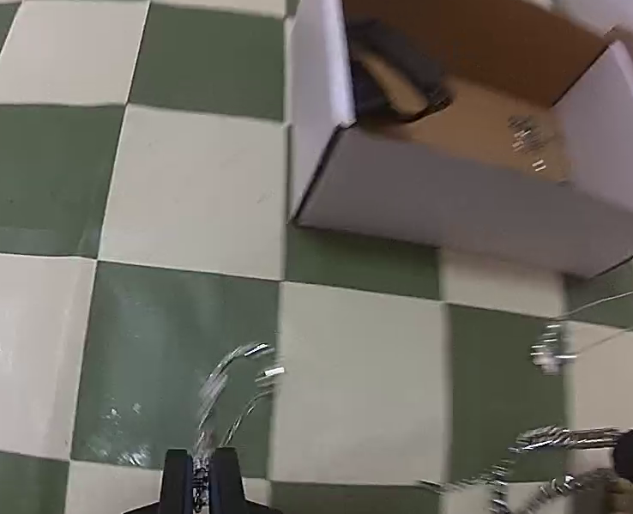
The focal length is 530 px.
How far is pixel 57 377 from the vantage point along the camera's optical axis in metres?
0.175

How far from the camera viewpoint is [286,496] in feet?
0.601

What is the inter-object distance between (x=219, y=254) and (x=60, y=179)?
0.252 ft

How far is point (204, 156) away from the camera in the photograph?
228mm

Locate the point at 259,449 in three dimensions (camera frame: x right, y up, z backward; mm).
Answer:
(-20, -72, -187)

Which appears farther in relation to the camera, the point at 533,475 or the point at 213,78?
the point at 213,78

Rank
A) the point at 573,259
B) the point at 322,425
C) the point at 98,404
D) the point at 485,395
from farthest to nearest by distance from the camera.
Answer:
the point at 573,259
the point at 485,395
the point at 322,425
the point at 98,404

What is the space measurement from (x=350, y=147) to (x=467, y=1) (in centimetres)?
13.8

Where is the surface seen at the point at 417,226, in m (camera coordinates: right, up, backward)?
(0.044, 0.013, -0.225)

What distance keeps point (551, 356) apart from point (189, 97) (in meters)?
0.215

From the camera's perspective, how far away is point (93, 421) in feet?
0.569

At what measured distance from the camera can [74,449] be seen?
167mm

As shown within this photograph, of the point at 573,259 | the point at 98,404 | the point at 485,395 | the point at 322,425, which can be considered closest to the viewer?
the point at 98,404

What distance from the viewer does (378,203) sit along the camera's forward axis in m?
0.209

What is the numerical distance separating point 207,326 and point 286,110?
0.114m

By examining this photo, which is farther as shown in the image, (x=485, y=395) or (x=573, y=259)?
(x=573, y=259)

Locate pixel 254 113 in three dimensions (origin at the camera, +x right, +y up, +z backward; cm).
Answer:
(-2.7, 6.9, -24.5)

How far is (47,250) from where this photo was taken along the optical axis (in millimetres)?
193

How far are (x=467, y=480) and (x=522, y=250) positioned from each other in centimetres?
10.8

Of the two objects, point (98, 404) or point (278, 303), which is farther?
point (278, 303)

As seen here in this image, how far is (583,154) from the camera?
0.926 ft

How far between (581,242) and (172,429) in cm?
20.0

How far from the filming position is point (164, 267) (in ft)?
0.668
